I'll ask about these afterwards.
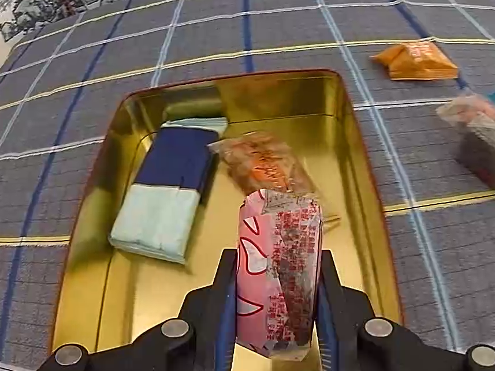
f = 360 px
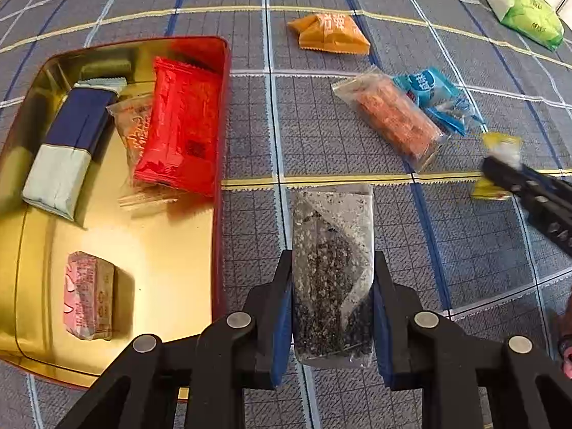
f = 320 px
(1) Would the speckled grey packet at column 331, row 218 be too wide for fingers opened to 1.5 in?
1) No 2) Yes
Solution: 1
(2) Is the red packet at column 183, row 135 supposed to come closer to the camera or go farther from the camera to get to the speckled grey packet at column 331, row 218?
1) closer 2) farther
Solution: 1
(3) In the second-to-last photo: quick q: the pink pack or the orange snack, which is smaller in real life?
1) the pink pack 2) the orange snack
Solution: 1
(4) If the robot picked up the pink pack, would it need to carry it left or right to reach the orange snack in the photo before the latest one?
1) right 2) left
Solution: 1
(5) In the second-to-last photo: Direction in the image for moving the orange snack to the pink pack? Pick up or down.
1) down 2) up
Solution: 1
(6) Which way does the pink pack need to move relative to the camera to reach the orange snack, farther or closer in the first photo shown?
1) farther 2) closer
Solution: 1
